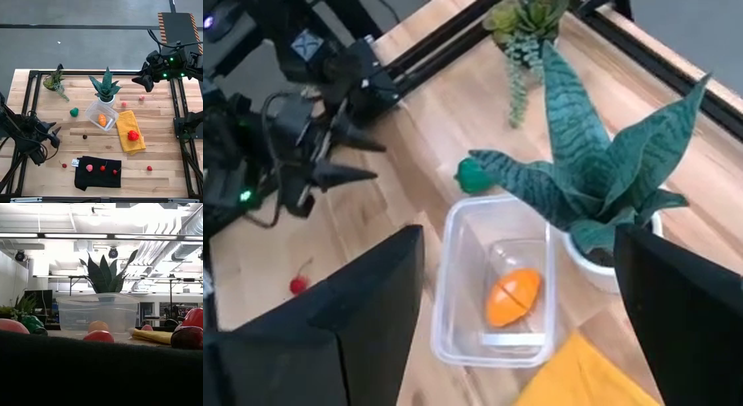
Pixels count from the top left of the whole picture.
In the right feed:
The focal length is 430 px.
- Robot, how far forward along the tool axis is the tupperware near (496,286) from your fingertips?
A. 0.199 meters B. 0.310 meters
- B.
